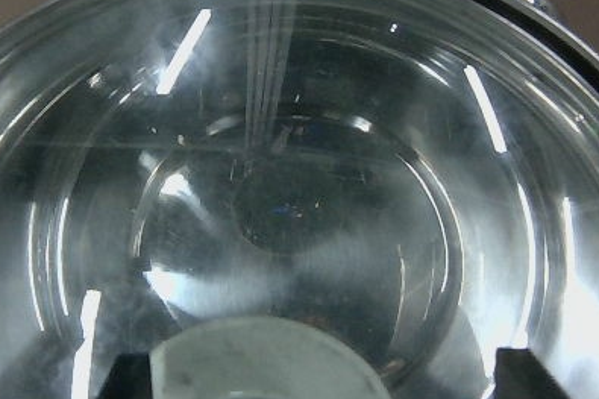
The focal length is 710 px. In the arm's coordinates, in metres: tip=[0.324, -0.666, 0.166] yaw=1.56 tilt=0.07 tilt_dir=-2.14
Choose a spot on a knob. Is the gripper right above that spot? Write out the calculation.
Knob: at (267, 398)
Going straight down, the gripper lands at: (321, 376)
Gap right in the picture: about -0.011 m
Gap up in the picture: about 0.001 m
Picture right, in the arm's axes = (cos(yaw), sin(yaw)) = (cos(1.56), sin(1.56)) = (0.011, 1.000)
Picture up, in the arm's axes = (-sin(yaw), cos(yaw)) = (-1.000, 0.011)
Move = gap right * picture right + gap up * picture up = -0.011 * (0.011, 1.000) + 0.001 * (-1.000, 0.011) = (-0.001, -0.011) m
Goal = tip + move = (0.324, -0.666) + (-0.001, -0.011) = (0.323, -0.677) m
Distance to move = sqrt((-0.001)^2 + (-0.011)^2) = 0.011 m
Lined up (within 0.02 m)? 0.011 < 0.02, so yes
